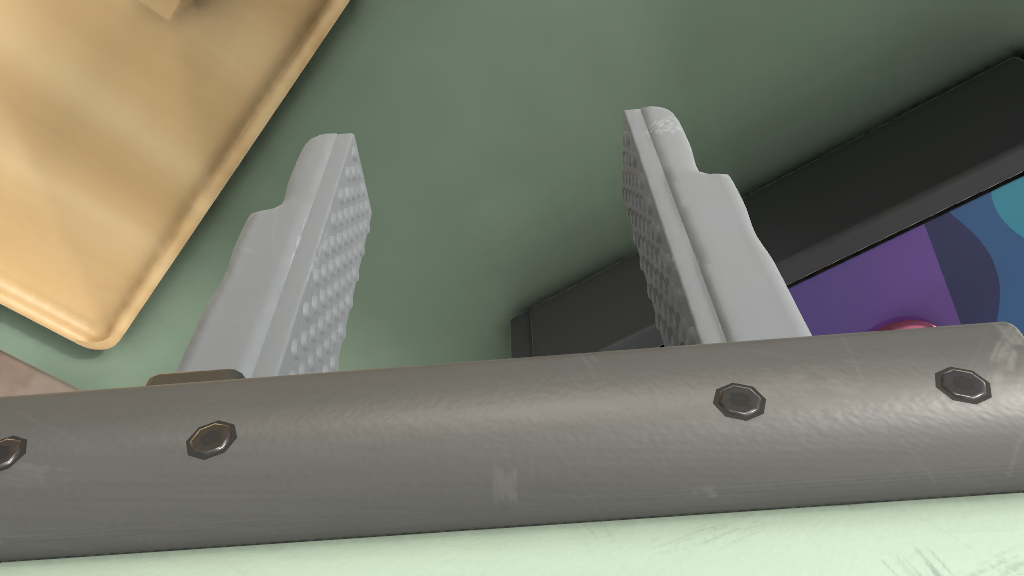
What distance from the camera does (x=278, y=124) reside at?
0.28 meters

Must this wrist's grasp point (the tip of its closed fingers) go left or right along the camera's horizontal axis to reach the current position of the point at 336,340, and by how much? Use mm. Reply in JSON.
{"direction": "left", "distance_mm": 25}

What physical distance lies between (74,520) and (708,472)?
5.6 cm

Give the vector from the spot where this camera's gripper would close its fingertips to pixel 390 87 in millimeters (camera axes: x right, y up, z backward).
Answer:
(-39, 45, -112)

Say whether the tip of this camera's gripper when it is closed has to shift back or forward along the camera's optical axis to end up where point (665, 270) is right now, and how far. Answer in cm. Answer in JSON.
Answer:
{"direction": "back", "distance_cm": 4.6}

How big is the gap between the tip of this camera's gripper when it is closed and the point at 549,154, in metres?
0.13

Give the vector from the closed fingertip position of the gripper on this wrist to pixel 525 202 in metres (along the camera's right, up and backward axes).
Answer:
(0.009, 0.007, -0.137)

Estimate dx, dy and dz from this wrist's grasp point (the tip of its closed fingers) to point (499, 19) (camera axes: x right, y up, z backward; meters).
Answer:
(0.000, 0.066, -0.100)

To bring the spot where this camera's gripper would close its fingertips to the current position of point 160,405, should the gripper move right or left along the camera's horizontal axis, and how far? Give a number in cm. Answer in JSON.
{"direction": "left", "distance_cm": 3.2}

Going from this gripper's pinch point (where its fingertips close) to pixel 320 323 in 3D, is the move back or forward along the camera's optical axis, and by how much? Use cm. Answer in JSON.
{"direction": "back", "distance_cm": 4.2}

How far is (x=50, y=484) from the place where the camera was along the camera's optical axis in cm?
7.0

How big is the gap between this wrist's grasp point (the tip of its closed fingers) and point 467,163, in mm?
130

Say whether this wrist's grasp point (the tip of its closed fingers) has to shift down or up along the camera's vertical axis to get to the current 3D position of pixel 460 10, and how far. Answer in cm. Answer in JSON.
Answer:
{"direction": "up", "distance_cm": 6.8}

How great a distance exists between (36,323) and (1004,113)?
14.81 inches

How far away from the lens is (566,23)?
263mm

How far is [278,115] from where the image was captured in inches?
10.94

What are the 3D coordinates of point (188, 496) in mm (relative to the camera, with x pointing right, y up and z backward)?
(-29, -19, -68)

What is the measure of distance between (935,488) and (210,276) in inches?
11.68

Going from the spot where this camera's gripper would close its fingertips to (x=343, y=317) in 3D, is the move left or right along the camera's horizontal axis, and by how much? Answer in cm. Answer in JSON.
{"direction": "left", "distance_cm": 2.6}

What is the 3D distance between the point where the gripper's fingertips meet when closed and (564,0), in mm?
122
